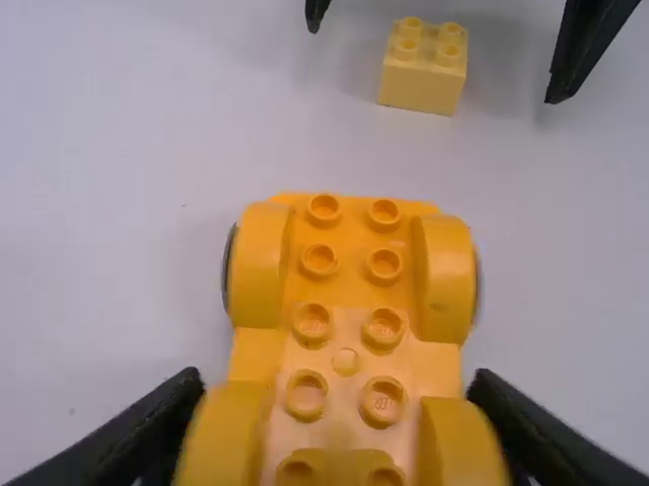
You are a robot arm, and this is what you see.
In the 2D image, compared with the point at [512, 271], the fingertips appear lower.
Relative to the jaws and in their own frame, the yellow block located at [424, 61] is 0.03 meters to the right, 0.07 meters up and 0.10 meters forward.
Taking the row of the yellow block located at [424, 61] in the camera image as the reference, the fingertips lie below it.
